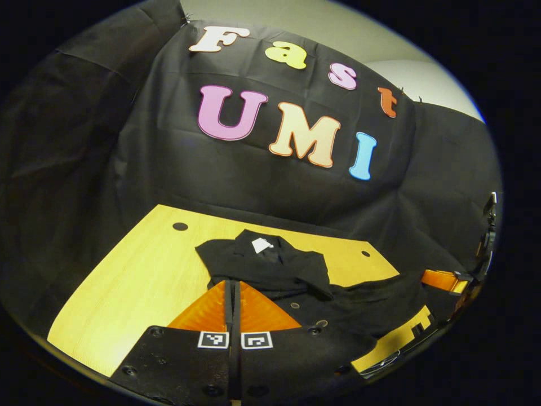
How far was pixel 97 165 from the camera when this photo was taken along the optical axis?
1.378ft

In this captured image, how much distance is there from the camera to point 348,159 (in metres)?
0.826

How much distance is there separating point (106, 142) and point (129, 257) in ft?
1.781

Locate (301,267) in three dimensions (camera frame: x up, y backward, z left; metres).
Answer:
(-0.178, -0.412, -0.083)

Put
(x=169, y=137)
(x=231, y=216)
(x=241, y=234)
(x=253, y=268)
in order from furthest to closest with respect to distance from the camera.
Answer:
1. (x=231, y=216)
2. (x=169, y=137)
3. (x=241, y=234)
4. (x=253, y=268)

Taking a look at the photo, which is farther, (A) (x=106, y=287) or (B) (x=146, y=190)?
(B) (x=146, y=190)

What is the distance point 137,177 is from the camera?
0.672 metres

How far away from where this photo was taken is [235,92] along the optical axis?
2.113 ft

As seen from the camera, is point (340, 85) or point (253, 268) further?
point (340, 85)

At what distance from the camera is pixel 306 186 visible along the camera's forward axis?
855 millimetres

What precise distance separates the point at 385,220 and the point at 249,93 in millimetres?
987

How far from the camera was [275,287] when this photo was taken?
0.347m

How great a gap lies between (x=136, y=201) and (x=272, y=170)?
696mm

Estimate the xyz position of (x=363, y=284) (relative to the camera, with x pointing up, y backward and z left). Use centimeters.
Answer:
(-25.5, -41.3, -28.2)

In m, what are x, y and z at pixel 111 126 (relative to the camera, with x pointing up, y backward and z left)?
(0.360, -0.424, 0.599)

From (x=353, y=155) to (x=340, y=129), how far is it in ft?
0.522

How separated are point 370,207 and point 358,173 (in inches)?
8.43

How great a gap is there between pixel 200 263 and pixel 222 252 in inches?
2.52

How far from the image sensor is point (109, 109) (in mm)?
358

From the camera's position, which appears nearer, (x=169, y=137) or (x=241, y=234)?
(x=241, y=234)

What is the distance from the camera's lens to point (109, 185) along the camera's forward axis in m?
0.545

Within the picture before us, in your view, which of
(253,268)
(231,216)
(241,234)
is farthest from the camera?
(231,216)

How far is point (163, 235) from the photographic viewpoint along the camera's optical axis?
17.15 inches
